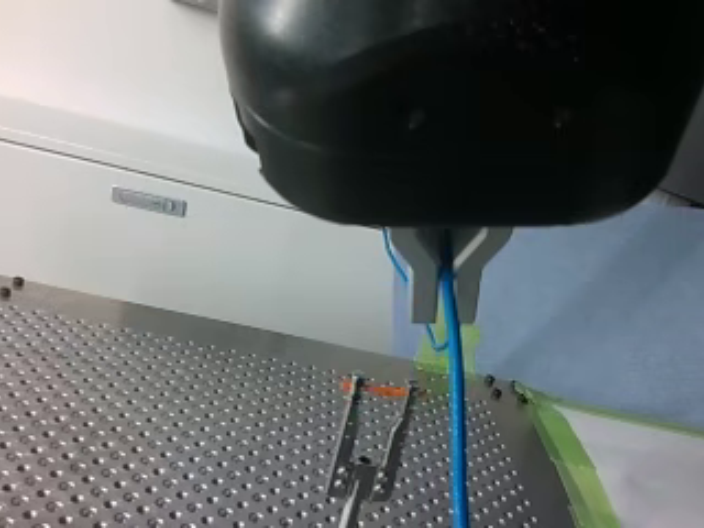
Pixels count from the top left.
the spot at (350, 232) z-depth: 115.8 centimeters.
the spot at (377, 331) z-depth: 120.7 centimeters.
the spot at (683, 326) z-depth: 95.9 centimeters.
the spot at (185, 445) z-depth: 50.0 centimeters.
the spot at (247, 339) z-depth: 69.0 centimeters.
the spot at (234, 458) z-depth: 49.9 centimeters.
